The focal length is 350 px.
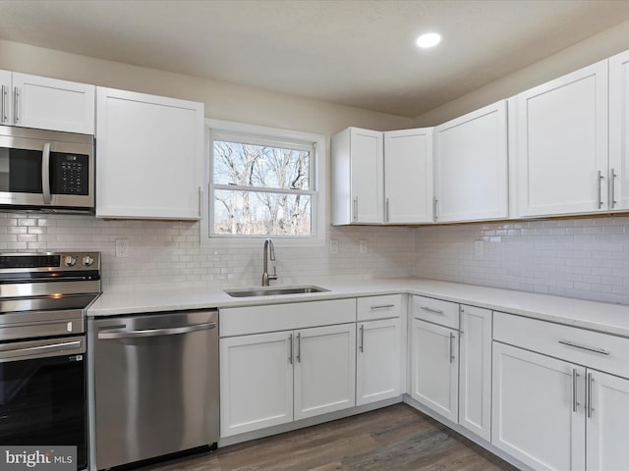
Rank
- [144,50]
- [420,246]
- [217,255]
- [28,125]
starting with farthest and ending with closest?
1. [420,246]
2. [217,255]
3. [144,50]
4. [28,125]

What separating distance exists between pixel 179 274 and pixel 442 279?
7.43 feet

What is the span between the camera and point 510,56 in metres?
2.39

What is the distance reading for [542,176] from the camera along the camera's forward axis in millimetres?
2080

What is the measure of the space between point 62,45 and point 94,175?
931 mm

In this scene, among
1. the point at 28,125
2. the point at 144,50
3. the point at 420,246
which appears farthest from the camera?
the point at 420,246

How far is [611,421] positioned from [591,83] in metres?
1.63

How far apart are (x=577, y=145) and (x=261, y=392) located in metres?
2.30

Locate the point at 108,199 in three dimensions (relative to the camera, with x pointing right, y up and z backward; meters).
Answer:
(-1.25, 0.22, -2.14)

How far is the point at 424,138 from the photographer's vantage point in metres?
2.91

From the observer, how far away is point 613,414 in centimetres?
150

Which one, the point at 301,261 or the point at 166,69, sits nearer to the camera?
the point at 166,69

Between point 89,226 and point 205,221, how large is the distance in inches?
29.9

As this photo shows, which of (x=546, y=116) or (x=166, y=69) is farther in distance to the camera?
(x=166, y=69)

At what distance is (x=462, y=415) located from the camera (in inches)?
86.4

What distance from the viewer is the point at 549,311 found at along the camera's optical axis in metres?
1.79

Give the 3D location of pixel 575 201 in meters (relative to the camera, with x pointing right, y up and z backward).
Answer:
(1.42, 0.18, -1.92)

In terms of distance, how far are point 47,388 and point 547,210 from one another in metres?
2.80

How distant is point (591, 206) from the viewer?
6.08 ft

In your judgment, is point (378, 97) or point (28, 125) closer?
point (28, 125)

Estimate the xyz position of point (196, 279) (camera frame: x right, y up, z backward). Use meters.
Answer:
(-0.90, -0.33, -2.67)

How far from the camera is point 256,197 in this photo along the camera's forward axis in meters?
3.00

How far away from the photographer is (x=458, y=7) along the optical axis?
1.88 metres
